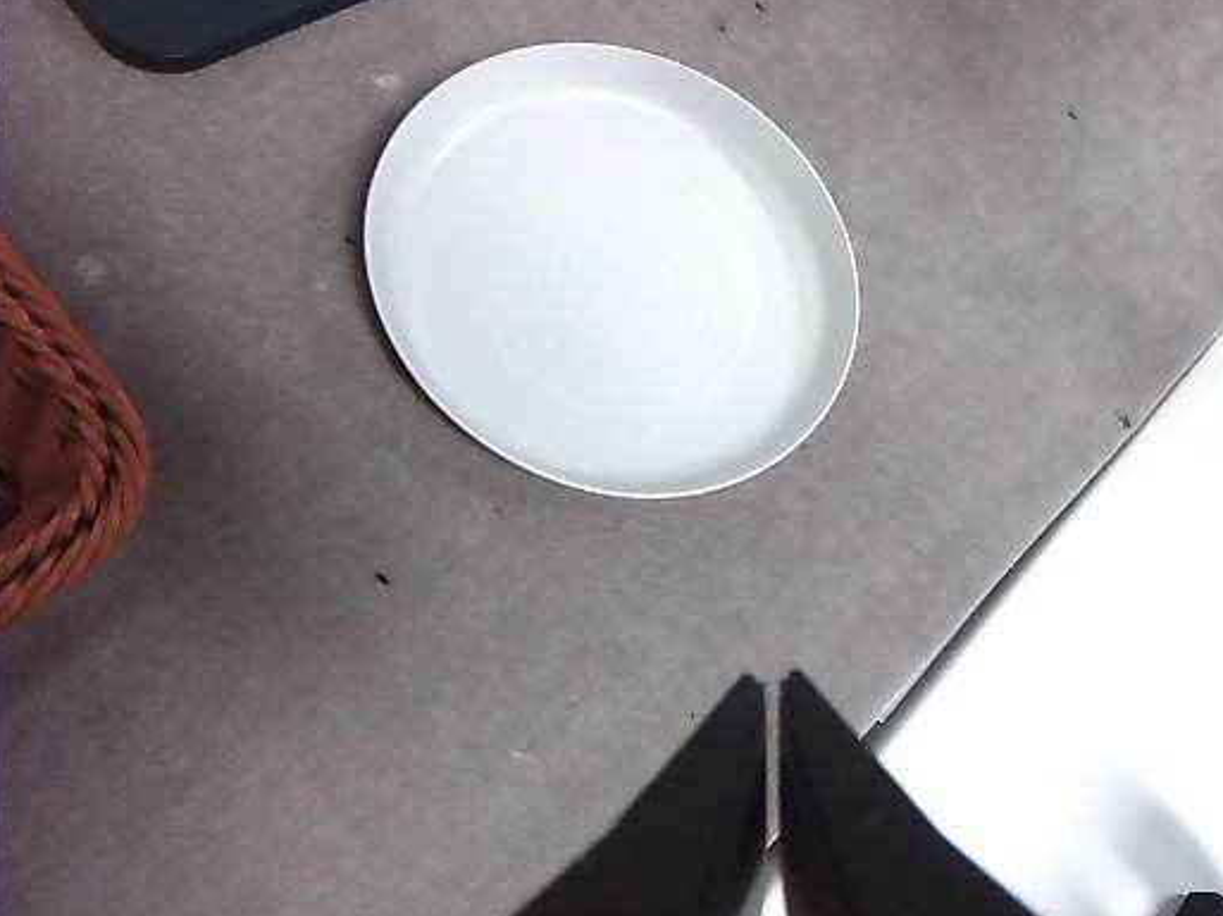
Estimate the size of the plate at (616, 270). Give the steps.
True size ≈ 18.8 cm
Opposite edges: (382, 156), (841, 385)
Apparent size = √((841 − 382)² + (385 − 156)²) = 513 px
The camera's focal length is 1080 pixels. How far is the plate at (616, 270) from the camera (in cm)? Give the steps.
Depth = focal length × true size / apparent size = 1080 × 18.8 / 513 = 39.6 cm
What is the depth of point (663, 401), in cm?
40.6
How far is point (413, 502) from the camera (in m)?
0.365
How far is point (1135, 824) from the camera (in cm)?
42.4
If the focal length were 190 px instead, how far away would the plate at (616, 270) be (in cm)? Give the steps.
Depth = focal length × true size / apparent size = 190 × 18.8 / 513 = 7.0 cm
